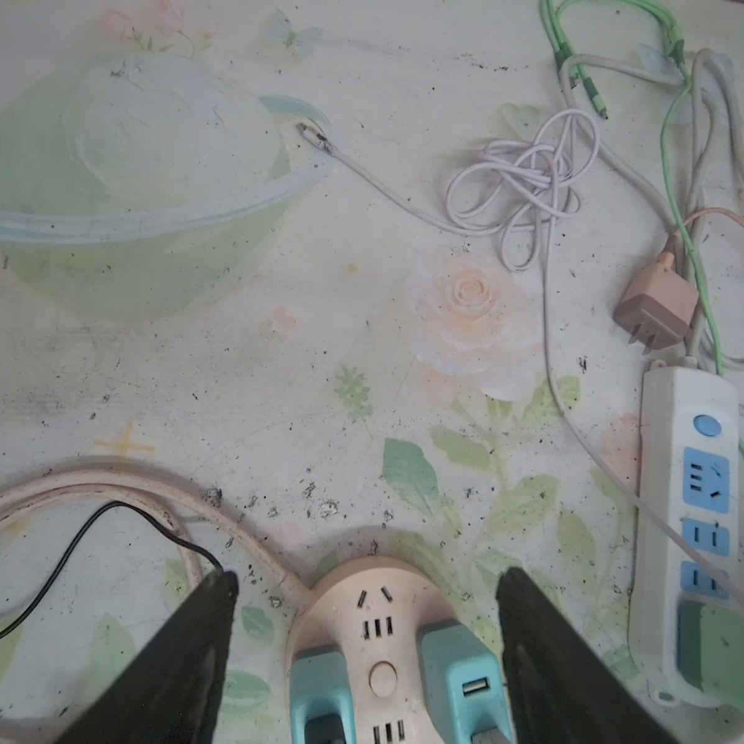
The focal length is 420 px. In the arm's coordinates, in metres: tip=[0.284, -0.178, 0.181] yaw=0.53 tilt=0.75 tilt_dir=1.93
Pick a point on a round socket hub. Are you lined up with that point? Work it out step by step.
Round socket hub: at (367, 612)
Where the gripper would land if it went straight down: (319, 527)
Error right in the picture ≈ 0.024 m
Error up in the picture ≈ -0.037 m
Picture right, in the arm's axes = (cos(yaw), sin(yaw)) = (cos(0.53), sin(0.53)) = (0.863, 0.506)
Picture up, in the arm's axes = (-sin(yaw), cos(yaw)) = (-0.506, 0.863)
Move = error right × picture right + error up × picture up = 0.024 × (0.863, 0.506) + (-0.037) × (-0.506, 0.863) = (0.039, -0.020) m
Target = tip + move = (0.284, -0.178) + (0.039, -0.020) = (0.323, -0.198) m
Length of the move = √(0.039² + (-0.020)²) = 0.044 m
Lined up (within 0.02 m)? 0.044 ≥ 0.02, so no
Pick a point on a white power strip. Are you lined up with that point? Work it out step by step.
White power strip: at (663, 451)
Where the gripper would land if it went straight down: (319, 527)
Error right in the picture ≈ 0.226 m
Error up in the picture ≈ 0.041 m
Picture right, in the arm's axes = (cos(yaw), sin(yaw)) = (cos(0.53), sin(0.53)) = (0.863, 0.506)
Picture up, in the arm's axes = (-sin(yaw), cos(yaw)) = (-0.506, 0.863)
Move = error right × picture right + error up × picture up = 0.226 × (0.863, 0.506) + 0.041 × (-0.506, 0.863) = (0.174, 0.150) m
Target = tip + move = (0.284, -0.178) + (0.174, 0.150) = (0.458, -0.028) m
Length of the move = √(0.174² + 0.150²) = 0.230 m
Lined up (within 0.02 m)? 0.230 ≥ 0.02, so no
